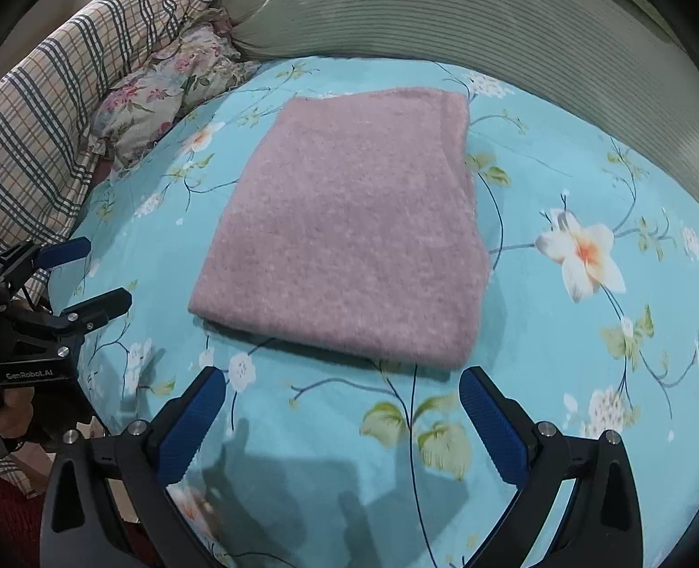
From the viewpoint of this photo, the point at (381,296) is 18.9 cm away.
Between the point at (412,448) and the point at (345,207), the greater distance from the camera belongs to the point at (345,207).
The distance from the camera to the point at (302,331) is 18.7 cm.
